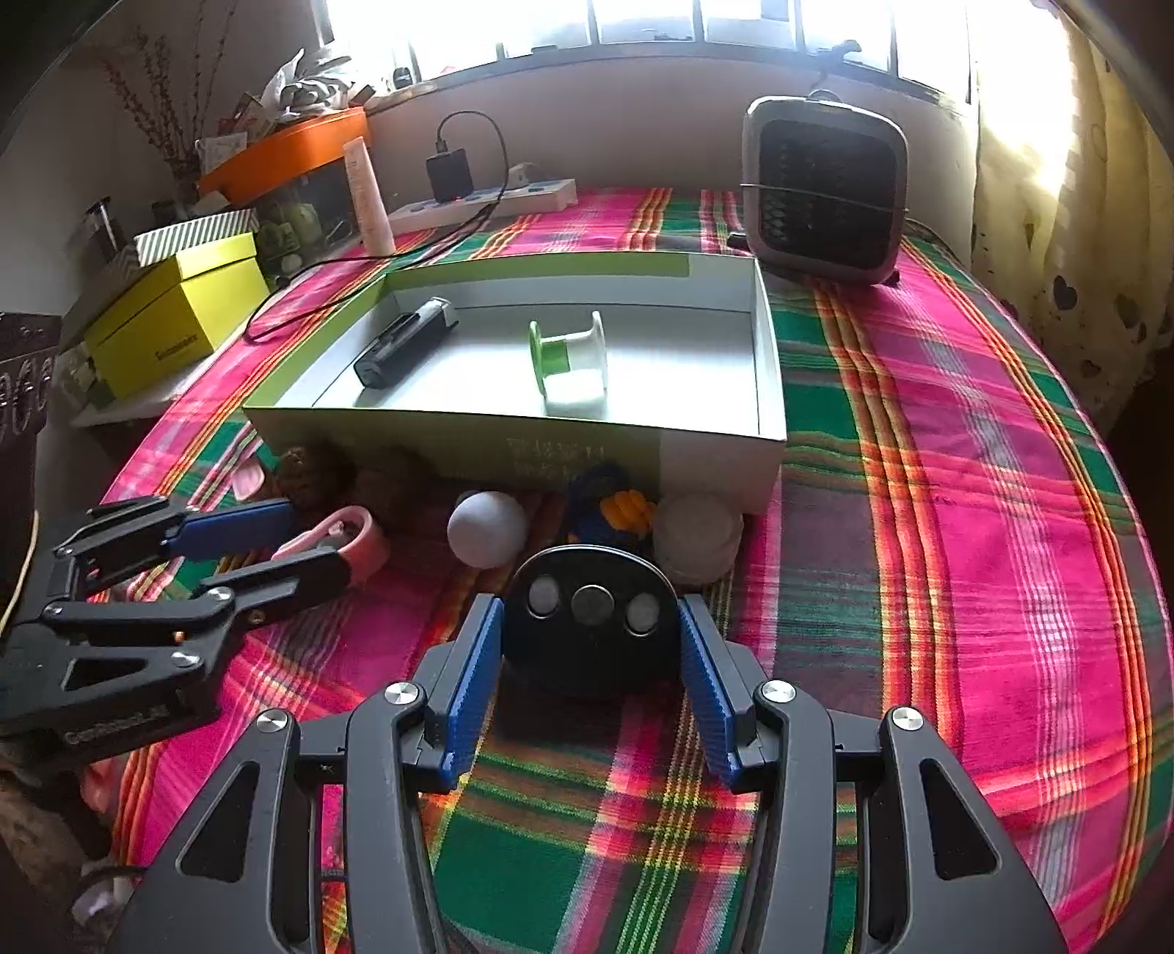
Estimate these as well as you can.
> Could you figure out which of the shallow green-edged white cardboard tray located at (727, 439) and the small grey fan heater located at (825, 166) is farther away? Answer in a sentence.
It's the small grey fan heater.
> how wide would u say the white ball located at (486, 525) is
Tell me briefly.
About 2.5 cm, judging by the image.
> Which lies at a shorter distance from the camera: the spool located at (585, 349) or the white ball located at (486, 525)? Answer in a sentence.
That would be the white ball.
